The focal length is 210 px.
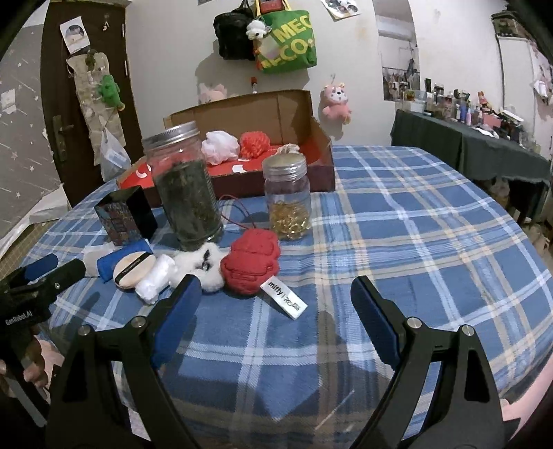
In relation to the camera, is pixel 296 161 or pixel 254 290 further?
pixel 296 161

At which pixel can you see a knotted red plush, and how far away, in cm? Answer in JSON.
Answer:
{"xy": [252, 264], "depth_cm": 15.4}

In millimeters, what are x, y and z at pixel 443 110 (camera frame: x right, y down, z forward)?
(989, -650, 830)

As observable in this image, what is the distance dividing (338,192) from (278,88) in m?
1.14

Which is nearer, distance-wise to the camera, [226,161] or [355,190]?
[355,190]

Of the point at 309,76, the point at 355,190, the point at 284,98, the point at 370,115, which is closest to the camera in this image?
the point at 355,190

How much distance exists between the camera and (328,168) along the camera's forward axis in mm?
265

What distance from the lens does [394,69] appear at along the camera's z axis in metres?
0.94

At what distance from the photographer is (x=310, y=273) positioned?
174 millimetres

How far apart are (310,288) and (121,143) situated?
1.53 meters

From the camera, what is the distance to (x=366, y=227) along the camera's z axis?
0.21m

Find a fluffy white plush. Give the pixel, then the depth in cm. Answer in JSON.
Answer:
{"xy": [207, 264], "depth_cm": 18.9}

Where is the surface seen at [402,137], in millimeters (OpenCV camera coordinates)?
(785, -510, 1078)

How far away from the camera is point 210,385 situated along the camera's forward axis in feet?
0.32

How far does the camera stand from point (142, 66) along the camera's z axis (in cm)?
102.1

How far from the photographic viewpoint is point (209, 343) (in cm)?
12.7

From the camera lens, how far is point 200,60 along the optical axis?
3.373ft

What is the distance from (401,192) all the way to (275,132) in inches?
13.08

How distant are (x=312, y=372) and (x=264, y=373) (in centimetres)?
2.9
